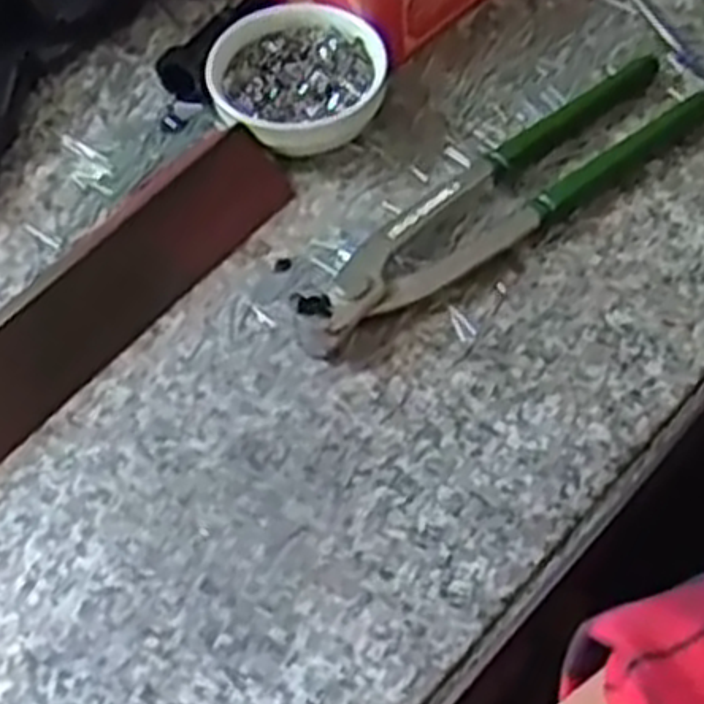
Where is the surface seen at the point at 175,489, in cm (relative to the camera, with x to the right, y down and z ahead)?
(-6.0, 4.7, 40.1)

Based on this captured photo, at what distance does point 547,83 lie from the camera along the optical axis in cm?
50.4

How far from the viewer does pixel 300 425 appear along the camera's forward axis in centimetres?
41.1

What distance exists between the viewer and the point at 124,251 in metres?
0.442

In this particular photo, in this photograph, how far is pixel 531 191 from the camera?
464mm

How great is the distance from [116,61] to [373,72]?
0.412 ft

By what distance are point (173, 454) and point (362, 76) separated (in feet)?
0.589

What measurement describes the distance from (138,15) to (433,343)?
0.778 feet

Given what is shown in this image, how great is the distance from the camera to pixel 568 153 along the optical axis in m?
0.476

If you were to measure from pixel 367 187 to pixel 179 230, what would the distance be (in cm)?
7.9

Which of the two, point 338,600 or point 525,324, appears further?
point 525,324

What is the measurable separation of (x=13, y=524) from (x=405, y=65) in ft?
0.834

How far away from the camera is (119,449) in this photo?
41.1 cm

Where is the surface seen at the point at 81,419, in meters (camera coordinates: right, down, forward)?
(-0.095, 0.024, 0.418)

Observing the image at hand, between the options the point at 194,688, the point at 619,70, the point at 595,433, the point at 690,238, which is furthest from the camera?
the point at 619,70

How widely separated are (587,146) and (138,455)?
0.223 metres

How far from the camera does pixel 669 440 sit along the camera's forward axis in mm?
405

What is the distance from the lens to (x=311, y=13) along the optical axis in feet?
1.630

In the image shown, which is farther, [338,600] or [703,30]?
[703,30]

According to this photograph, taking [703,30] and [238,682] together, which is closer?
[238,682]

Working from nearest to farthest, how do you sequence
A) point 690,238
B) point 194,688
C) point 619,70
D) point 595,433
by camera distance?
point 194,688, point 595,433, point 690,238, point 619,70

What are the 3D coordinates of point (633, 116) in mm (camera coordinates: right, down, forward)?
(121, -101, 485)

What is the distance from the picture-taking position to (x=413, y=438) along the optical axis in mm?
406
